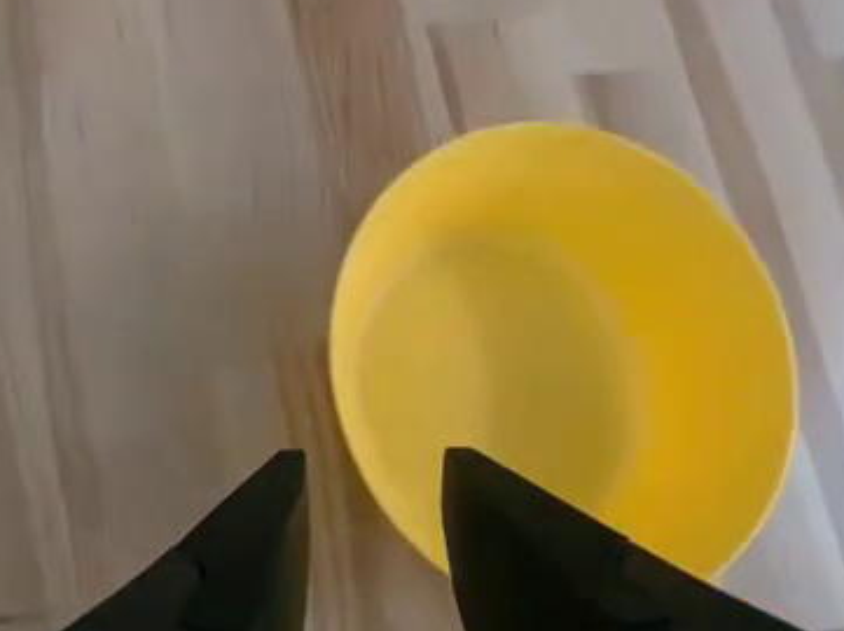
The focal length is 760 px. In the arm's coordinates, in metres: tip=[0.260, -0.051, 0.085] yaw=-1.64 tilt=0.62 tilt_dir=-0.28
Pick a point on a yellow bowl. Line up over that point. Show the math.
Yellow bowl: at (562, 326)
Spot straight below the gripper: (298, 507)
Gap right in the picture ~ 0.077 m
Gap up in the picture ~ 0.054 m
Picture right, in the arm's axes = (cos(yaw), sin(yaw)) = (cos(-1.64), sin(-1.64)) = (-0.069, -0.998)
Picture up, in the arm's axes = (-sin(yaw), cos(yaw)) = (0.998, -0.069)
Move = gap right * picture right + gap up * picture up = 0.077 * (-0.069, -0.998) + 0.054 * (0.998, -0.069) = (0.049, -0.081) m
New position = tip + move = (0.260, -0.051) + (0.049, -0.081) = (0.309, -0.132) m
Distance to move = sqrt(0.049**2 + (-0.081)**2) = 0.095 m
Lined up to begin with (within 0.02 m)? 0.095 >= 0.02, so no
